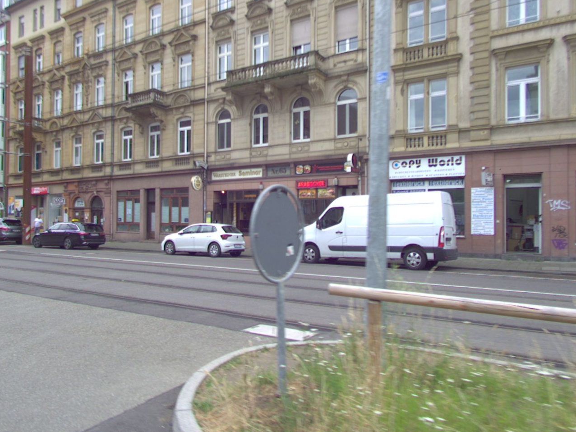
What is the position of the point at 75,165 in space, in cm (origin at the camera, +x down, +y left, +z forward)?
(-353, 1538, 3125)

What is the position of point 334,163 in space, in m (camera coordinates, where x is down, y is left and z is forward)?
(-2.41, -2.11, 21.37)

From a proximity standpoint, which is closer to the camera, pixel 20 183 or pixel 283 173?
pixel 283 173

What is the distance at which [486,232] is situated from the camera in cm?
1805

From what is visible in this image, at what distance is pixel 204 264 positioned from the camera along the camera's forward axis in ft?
48.6

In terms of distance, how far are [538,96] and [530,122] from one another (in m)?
0.96

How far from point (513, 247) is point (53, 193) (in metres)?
30.4

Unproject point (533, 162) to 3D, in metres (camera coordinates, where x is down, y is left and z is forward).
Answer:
(-1.91, -8.91, 17.32)

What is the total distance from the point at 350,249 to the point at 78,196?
22978 millimetres

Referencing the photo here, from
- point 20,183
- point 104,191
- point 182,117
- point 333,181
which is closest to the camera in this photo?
point 333,181

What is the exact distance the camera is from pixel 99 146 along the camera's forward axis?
30.7 metres

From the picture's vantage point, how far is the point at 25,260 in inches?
594

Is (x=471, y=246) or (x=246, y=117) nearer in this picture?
(x=471, y=246)

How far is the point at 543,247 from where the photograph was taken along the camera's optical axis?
1912cm

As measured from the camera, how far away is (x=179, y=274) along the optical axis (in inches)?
460

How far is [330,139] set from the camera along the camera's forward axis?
2139cm

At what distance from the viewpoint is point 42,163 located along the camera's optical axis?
33.3 m

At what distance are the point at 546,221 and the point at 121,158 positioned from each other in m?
23.8

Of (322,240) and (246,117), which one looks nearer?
(322,240)

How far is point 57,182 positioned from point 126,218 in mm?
7918

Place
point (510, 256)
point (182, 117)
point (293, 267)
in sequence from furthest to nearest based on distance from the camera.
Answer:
point (182, 117)
point (510, 256)
point (293, 267)

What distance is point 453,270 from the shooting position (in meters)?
14.7

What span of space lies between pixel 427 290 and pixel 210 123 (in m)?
18.3
